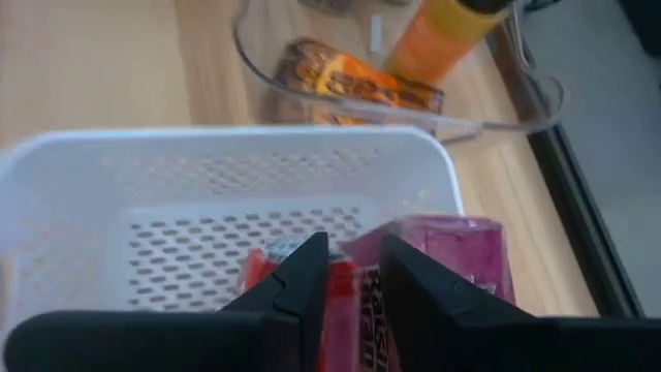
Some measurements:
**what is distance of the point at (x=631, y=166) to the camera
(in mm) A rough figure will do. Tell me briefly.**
The point at (x=631, y=166) is at a depth of 1486 millimeters.

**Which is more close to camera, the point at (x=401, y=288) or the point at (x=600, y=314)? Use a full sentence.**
Between the point at (x=401, y=288) and the point at (x=600, y=314), the lens is nearest to the point at (x=401, y=288).

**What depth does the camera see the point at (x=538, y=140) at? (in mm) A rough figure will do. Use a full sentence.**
The range from the camera to the point at (x=538, y=140) is 292 millimeters.

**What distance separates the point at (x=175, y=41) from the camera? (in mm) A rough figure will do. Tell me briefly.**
The point at (x=175, y=41) sits 246 millimeters from the camera.

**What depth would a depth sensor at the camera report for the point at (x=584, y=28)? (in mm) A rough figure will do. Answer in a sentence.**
The distance between the camera and the point at (x=584, y=28) comes out to 1675 millimeters.

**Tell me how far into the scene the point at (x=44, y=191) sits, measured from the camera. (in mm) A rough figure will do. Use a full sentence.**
Looking through the camera, the point at (x=44, y=191) is about 143 millimeters away.

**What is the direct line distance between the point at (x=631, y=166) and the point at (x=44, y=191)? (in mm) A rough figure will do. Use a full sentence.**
The vector from the point at (x=631, y=166) to the point at (x=44, y=191) has a length of 2001 millimeters.

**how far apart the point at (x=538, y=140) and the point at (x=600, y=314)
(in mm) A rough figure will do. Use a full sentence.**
The distance of the point at (x=538, y=140) from the point at (x=600, y=314) is about 149 millimeters.

